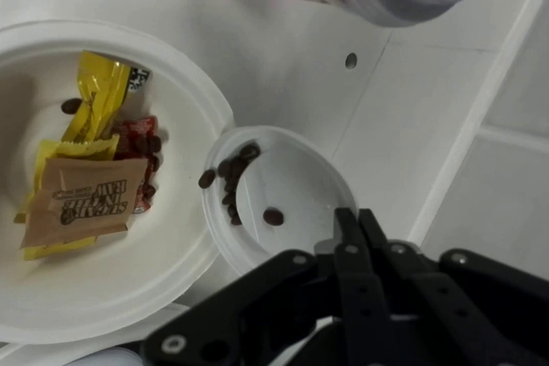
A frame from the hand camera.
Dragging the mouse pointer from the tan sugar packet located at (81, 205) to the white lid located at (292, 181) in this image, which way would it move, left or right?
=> right
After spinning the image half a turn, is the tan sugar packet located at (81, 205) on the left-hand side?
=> no
